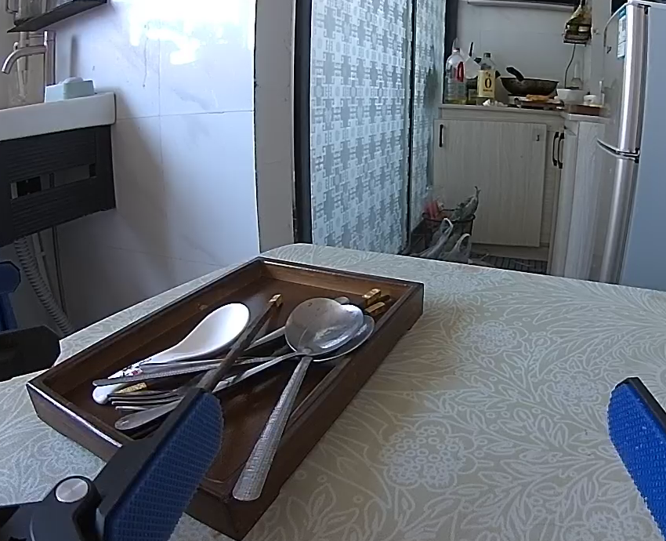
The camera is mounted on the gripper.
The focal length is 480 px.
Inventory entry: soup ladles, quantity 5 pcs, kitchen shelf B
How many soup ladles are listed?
The inventory lists 5 pcs of soup ladles.
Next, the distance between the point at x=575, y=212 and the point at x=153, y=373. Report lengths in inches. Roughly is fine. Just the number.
50
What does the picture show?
A wooden tray of spoons and other utensils sits on a patterned tablecloth, with gripper fingers in front and a kitchen area behind.
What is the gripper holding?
Nothing
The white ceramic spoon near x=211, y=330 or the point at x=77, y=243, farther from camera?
point at x=77, y=243
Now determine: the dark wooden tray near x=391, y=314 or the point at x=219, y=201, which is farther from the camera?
point at x=219, y=201
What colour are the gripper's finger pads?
Blue
